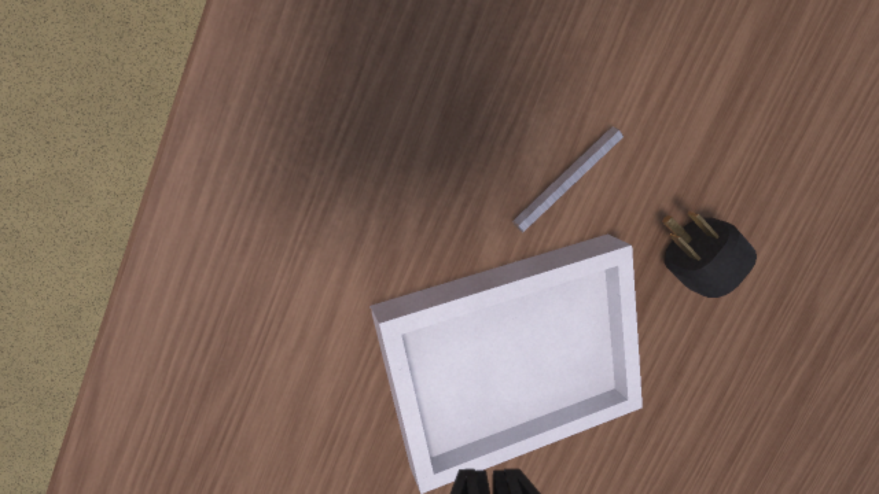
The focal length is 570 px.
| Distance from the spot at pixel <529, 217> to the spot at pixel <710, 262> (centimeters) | 8.4 |
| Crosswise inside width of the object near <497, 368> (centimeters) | 7.2 |
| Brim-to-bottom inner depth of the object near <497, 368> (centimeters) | 1.1 |
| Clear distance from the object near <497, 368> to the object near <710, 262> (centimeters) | 1.9 |
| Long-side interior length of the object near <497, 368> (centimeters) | 10.0 |
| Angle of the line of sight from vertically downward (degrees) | 25 |
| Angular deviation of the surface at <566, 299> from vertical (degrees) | 90 |
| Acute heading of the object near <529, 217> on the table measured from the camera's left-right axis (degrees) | 40 |
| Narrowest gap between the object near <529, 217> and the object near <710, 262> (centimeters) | 4.3 |
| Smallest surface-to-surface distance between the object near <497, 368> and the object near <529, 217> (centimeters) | 1.4 |
